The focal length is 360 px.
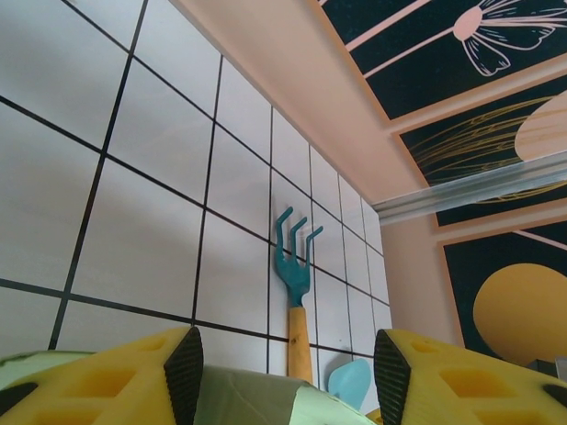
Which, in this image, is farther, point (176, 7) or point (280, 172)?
point (280, 172)

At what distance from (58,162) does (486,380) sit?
0.245 meters

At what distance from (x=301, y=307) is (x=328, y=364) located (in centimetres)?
10.0

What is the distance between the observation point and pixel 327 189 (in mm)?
578

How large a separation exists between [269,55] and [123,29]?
0.680ft

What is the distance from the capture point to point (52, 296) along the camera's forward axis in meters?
0.202

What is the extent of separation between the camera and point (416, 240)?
0.778 meters

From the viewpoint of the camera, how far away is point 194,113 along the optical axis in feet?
1.138

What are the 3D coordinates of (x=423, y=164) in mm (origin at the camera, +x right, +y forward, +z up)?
(266, 690, 91)

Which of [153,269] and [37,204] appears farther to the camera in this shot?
[153,269]

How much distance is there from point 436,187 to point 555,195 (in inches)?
8.20

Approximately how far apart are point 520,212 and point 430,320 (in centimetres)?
27.0

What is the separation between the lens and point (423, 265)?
2.459 ft

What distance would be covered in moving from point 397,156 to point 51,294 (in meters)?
0.592

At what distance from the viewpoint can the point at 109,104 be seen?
0.878ft

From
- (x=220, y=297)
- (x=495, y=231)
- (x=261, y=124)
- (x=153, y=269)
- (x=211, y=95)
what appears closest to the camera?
(x=153, y=269)

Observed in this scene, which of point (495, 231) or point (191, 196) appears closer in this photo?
point (191, 196)

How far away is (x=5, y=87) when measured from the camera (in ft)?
0.686

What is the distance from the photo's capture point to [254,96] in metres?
0.453

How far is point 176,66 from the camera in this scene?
342 mm

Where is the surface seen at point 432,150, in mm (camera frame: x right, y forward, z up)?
(268, 652, 111)

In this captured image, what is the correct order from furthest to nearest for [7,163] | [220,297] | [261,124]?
1. [261,124]
2. [220,297]
3. [7,163]

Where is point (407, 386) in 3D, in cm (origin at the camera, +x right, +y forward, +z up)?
(2.4, 7.1, -3.4)
